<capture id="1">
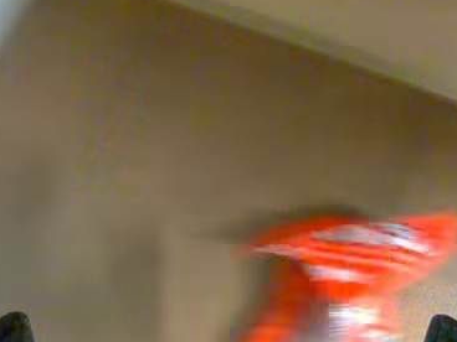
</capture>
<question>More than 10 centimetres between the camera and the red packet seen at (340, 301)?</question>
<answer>Yes</answer>
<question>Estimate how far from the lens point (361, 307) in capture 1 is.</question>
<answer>23.4 centimetres</answer>
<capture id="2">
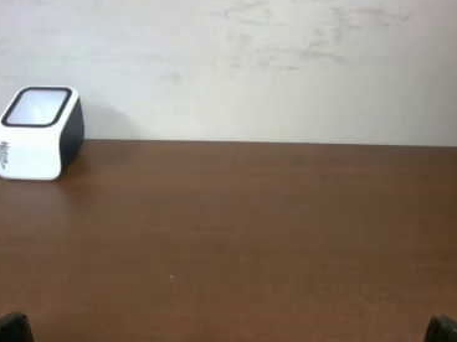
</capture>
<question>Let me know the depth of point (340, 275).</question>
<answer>36.2 centimetres</answer>
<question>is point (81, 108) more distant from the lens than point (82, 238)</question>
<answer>Yes</answer>
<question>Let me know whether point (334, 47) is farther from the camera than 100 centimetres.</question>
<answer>No</answer>
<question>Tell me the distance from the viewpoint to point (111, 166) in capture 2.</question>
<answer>54.8 centimetres</answer>
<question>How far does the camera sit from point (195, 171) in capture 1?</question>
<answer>28.0 centimetres</answer>
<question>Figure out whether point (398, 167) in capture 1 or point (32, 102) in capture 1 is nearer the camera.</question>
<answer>Point (398, 167) in capture 1</answer>
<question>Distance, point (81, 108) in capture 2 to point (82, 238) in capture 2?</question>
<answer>28.0 centimetres</answer>
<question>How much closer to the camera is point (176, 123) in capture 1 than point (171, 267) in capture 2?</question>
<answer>7.7 centimetres</answer>
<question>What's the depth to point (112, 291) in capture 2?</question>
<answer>33.8 centimetres</answer>
